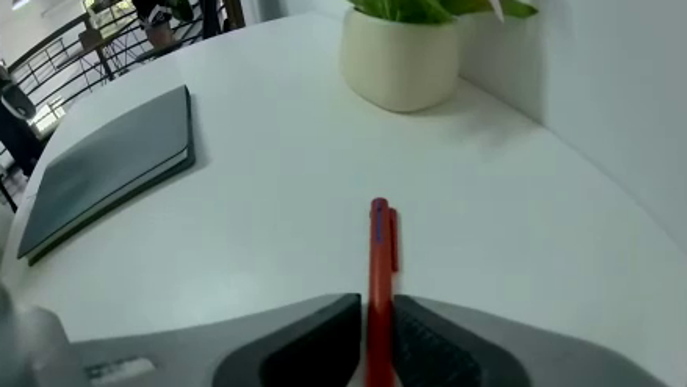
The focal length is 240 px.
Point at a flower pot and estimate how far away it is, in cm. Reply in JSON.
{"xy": [399, 65], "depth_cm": 18.7}
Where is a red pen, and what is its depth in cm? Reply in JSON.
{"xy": [379, 368], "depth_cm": 9.3}
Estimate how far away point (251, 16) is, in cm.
124.6
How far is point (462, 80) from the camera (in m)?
0.275
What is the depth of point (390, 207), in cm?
14.7
